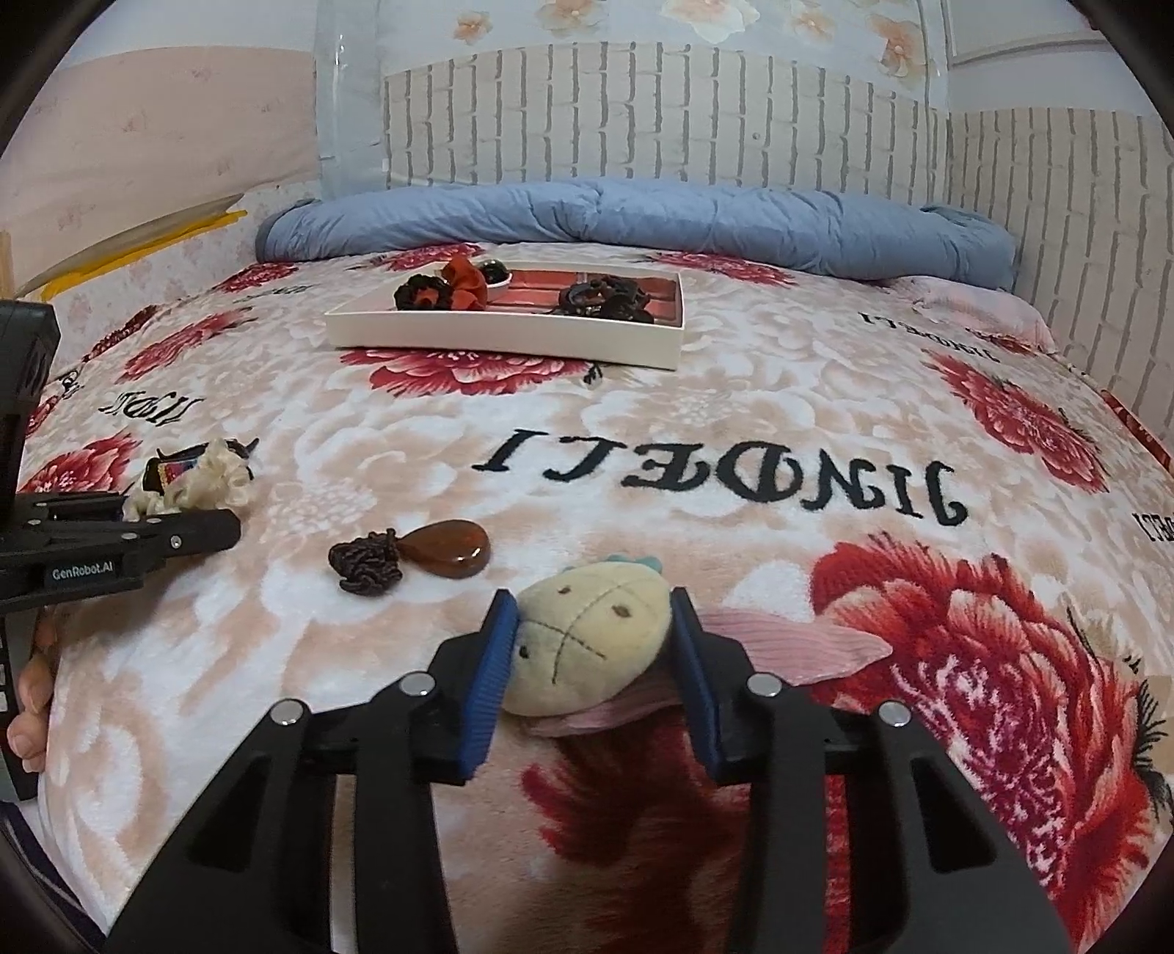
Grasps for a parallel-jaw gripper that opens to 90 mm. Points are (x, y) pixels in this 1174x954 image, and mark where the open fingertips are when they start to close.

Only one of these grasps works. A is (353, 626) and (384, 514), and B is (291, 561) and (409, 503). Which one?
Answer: A

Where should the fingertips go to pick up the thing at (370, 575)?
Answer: [[314, 564], [420, 566]]

